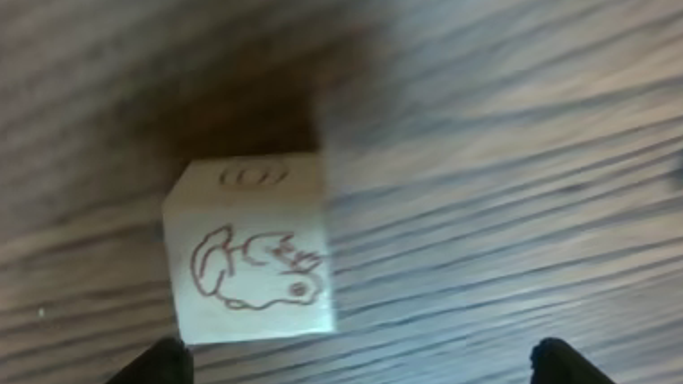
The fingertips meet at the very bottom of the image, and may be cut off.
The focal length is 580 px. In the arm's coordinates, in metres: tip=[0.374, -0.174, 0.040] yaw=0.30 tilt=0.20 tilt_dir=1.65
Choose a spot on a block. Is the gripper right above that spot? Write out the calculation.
Block: at (246, 237)
Spot straight below the gripper: (344, 315)
Gap right in the image: about -0.018 m
Gap up in the image: about 0.016 m
Image right, in the arm's axes = (cos(yaw), sin(yaw)) = (cos(0.30), sin(0.30)) = (0.955, 0.296)
Image up, in the arm's axes = (-sin(yaw), cos(yaw)) = (-0.296, 0.955)
Move = gap right * image right + gap up * image up = -0.018 * (0.955, 0.296) + 0.016 * (-0.296, 0.955) = (-0.022, 0.010) m
Target = tip + move = (0.374, -0.174) + (-0.022, 0.010) = (0.352, -0.164) m
Length of the move = sqrt((-0.022)^2 + 0.010^2) = 0.024 m
Lined up (within 0.02 m)? 0.024 >= 0.02, so no
